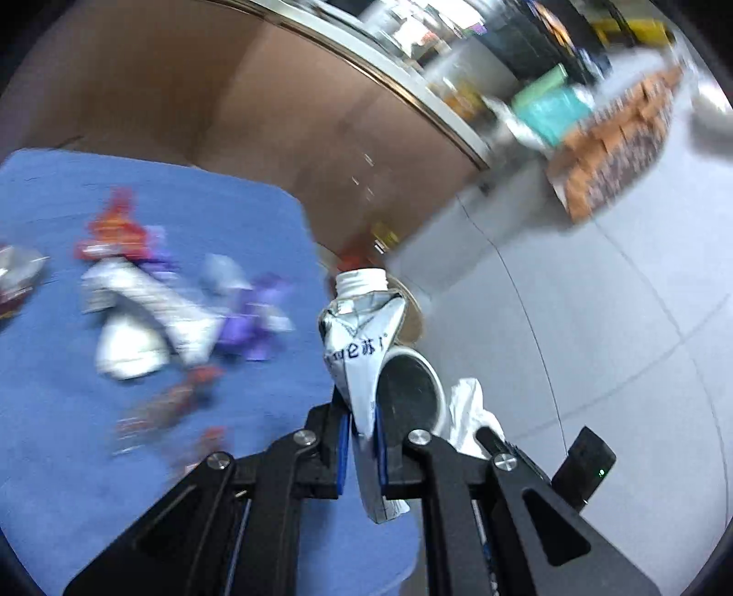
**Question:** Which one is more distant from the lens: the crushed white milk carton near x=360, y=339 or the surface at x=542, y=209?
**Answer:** The surface at x=542, y=209 is the farther one.

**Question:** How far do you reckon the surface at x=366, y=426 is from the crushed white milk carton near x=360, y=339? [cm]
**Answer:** approx 3.1cm

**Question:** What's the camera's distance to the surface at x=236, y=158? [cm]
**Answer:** Somewhere near 87.2cm.

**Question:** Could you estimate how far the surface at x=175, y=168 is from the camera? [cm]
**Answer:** Its depth is about 32.7cm.

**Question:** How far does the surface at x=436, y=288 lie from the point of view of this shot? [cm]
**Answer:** It's 98.7cm away.

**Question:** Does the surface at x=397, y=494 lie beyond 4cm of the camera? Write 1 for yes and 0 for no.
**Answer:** 1

